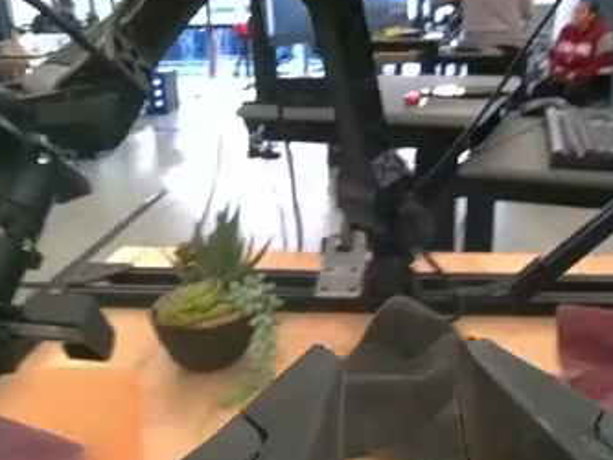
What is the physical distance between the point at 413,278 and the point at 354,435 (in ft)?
0.87

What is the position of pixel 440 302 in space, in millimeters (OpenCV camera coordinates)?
(148, 80, 643)

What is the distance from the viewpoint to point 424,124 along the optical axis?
1051 mm

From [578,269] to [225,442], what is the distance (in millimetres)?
740

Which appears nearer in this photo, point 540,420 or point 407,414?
point 540,420

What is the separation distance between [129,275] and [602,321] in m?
0.53

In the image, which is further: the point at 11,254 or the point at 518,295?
the point at 518,295

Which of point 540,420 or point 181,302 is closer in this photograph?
point 540,420

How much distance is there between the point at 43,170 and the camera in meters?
0.40

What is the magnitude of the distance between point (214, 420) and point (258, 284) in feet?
0.46

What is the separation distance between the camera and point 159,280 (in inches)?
28.35

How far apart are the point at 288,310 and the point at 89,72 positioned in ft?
1.16

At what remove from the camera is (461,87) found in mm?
1330

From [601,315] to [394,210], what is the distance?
0.23 m

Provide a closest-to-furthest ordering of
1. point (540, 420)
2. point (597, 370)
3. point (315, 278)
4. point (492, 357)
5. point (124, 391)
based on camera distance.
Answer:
point (540, 420) → point (492, 357) → point (124, 391) → point (597, 370) → point (315, 278)

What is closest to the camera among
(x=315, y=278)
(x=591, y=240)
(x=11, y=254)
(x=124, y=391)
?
(x=11, y=254)

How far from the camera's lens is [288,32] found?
1.07 metres

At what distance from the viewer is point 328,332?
623 mm

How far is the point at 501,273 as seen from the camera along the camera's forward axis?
687 mm

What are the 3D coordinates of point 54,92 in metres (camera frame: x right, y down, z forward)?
(-0.157, -0.085, 0.384)

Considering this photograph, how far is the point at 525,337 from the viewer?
0.59 metres

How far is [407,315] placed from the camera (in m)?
0.54

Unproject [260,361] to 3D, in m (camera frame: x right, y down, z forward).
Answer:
(-0.042, 0.123, 0.557)
